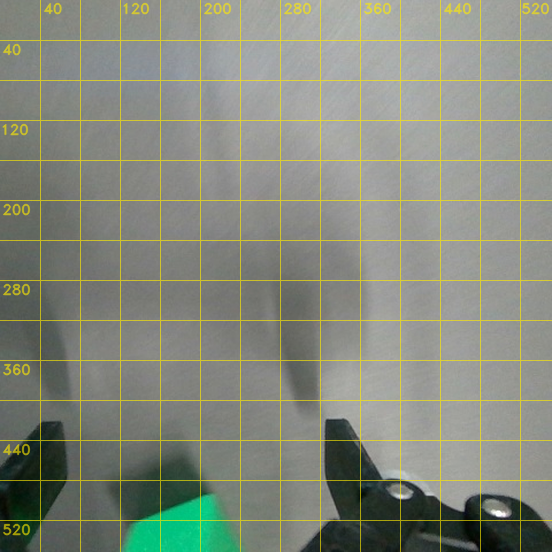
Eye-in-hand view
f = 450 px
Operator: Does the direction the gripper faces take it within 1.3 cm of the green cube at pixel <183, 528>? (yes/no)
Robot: No
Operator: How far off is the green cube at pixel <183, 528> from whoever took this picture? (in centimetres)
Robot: 16.8 cm
